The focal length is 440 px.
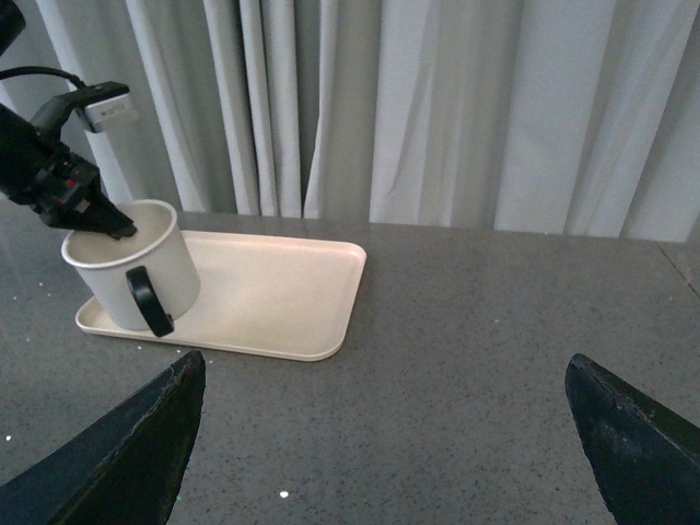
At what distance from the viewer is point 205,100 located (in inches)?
25.47

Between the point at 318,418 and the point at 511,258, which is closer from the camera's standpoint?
the point at 318,418

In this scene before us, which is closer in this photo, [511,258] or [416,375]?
[416,375]

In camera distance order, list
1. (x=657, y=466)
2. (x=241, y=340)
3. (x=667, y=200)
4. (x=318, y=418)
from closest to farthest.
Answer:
(x=657, y=466)
(x=318, y=418)
(x=241, y=340)
(x=667, y=200)

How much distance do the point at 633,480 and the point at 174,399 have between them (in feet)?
0.283

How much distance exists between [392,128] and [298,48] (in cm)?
16.2

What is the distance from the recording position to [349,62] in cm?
56.4

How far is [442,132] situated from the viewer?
0.581 metres

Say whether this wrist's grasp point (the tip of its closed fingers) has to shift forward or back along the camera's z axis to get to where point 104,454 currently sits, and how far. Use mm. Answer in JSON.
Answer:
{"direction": "back", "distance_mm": 34}

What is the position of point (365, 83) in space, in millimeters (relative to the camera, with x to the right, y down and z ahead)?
(21, -247, 583)

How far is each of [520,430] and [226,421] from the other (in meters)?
0.249

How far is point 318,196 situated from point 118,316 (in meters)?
0.346

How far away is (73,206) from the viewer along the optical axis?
0.349m

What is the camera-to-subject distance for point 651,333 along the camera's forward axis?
18.23 inches

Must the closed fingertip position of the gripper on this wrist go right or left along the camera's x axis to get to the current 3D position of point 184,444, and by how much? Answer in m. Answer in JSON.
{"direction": "left", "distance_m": 0.042}

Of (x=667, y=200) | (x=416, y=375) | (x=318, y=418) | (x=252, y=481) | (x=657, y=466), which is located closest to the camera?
(x=657, y=466)

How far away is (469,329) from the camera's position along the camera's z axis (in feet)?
1.544

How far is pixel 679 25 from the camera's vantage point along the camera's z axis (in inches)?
17.76

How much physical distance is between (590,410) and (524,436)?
304mm

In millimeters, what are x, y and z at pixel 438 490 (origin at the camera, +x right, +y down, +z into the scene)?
(65, 165, 321)

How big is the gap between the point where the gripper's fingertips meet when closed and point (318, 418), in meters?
0.299

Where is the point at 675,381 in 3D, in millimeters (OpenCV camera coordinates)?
(307, 107, 407)

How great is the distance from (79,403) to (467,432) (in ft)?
1.139

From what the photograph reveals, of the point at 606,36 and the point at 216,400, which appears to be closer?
the point at 216,400

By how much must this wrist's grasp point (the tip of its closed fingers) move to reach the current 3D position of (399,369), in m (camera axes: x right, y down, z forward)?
(0.040, 0.076, 0.323)

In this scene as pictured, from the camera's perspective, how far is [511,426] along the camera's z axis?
36.7 cm

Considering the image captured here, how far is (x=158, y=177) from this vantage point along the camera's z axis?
0.741 meters
